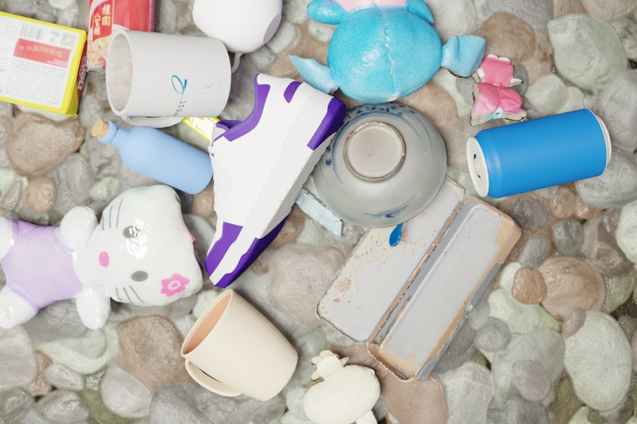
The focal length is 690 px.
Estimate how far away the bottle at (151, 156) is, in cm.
71.4
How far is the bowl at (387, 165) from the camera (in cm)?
74.9
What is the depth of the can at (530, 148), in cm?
78.0
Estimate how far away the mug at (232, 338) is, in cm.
74.4
